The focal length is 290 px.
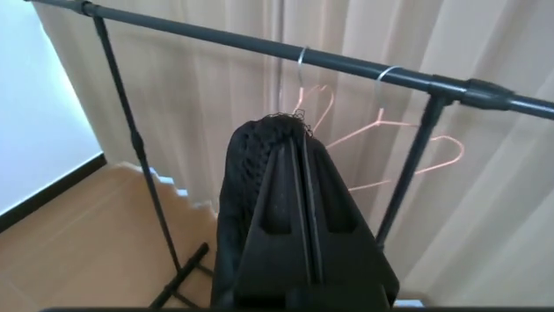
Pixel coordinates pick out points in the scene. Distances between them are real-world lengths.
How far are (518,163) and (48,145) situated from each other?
221.5 cm

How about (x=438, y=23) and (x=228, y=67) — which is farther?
(x=228, y=67)

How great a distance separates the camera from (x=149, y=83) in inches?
51.82

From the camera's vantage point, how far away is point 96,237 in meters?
1.56

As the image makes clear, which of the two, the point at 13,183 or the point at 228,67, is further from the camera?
the point at 13,183

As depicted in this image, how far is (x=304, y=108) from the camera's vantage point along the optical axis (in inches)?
38.11

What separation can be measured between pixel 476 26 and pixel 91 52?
1.61m

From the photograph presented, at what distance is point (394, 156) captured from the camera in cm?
88.9

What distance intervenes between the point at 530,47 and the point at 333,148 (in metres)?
0.56

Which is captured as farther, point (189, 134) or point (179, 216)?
point (179, 216)

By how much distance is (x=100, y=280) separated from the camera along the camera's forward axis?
136.7cm

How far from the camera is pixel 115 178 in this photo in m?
1.92

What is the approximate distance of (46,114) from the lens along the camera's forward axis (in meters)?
1.61

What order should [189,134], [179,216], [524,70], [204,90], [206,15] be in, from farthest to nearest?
[179,216] → [189,134] → [204,90] → [206,15] → [524,70]

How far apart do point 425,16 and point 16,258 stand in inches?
80.45

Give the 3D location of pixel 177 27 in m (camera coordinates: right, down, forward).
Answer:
(-0.186, -0.239, 0.530)

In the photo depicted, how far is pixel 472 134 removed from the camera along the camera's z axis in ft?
2.51

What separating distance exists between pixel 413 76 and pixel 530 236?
0.82 metres

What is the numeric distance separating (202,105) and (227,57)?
0.28m

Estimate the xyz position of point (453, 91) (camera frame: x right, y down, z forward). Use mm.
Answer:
(216, -79, 347)

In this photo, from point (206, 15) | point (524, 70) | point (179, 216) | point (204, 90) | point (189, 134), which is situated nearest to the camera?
point (524, 70)

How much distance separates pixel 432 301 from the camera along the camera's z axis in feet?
4.01

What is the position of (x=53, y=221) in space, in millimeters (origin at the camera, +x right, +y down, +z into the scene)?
(-1294, 382, 1627)
